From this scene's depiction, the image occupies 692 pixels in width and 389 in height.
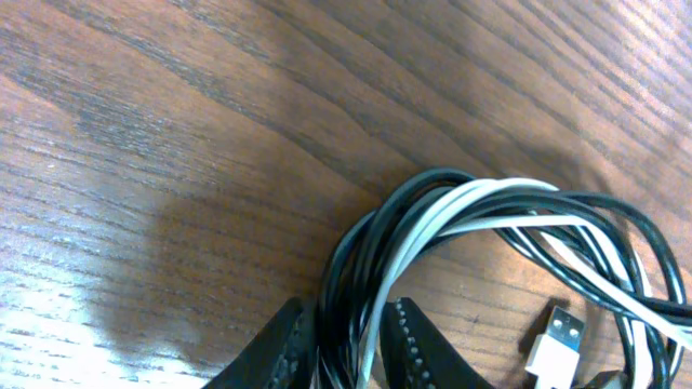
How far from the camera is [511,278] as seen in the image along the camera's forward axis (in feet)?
0.419

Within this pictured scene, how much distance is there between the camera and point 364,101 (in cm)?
10.3

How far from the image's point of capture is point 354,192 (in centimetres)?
10.4

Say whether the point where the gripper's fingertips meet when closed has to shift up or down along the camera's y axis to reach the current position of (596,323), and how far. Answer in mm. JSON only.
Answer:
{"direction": "down", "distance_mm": 20}

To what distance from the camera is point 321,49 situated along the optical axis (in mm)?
97

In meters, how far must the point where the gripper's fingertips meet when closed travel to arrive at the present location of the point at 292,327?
0.021

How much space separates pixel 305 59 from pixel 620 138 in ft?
0.423

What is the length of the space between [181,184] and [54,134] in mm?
29

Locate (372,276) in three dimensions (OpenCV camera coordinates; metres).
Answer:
(0.007, 0.023, 0.098)

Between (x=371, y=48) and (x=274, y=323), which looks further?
(x=371, y=48)

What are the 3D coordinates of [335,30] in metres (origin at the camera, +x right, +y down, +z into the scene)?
(-0.004, -0.046, 0.098)

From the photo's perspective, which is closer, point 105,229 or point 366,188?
point 105,229

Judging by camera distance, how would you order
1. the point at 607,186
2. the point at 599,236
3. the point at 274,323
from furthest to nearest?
the point at 607,186 → the point at 599,236 → the point at 274,323

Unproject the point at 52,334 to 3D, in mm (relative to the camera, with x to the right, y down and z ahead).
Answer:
(-71, 33, 83)

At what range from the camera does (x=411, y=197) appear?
106 mm

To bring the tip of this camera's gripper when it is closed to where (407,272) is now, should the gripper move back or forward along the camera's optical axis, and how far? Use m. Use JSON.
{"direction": "forward", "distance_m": 0.018}

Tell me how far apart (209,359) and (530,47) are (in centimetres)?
14.2

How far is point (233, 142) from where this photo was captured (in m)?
0.092

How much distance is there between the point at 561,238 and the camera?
0.120 m

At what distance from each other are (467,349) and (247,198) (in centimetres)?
9.3

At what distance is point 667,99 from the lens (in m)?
0.146

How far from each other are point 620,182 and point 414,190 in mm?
97

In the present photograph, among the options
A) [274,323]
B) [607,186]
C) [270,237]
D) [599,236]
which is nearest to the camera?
[274,323]

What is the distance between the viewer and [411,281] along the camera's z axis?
11.4 centimetres

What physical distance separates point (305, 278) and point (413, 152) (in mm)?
50

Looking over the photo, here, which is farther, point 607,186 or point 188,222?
point 607,186

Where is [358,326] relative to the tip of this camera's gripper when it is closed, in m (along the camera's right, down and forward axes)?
(0.004, 0.002, 0.001)
